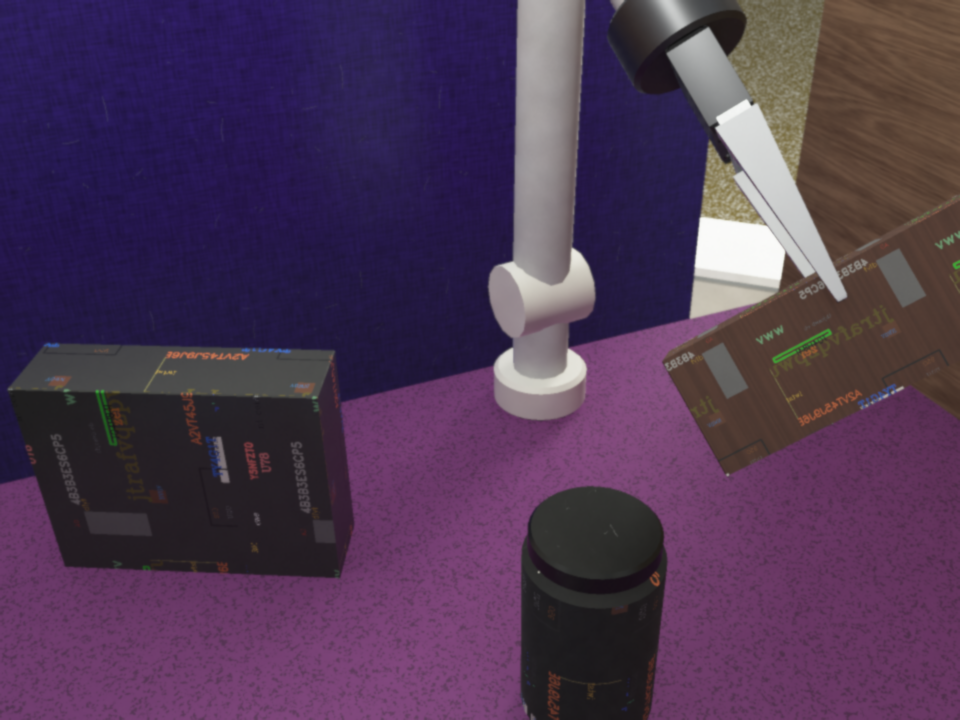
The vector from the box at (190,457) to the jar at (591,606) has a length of 11.7 inches.
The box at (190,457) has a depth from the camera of 26.6 inches.
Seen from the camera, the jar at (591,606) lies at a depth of 21.1 inches.
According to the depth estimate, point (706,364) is 21.1 inches from the camera.
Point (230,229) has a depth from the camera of 39.3 inches.
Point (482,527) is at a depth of 30.3 inches.
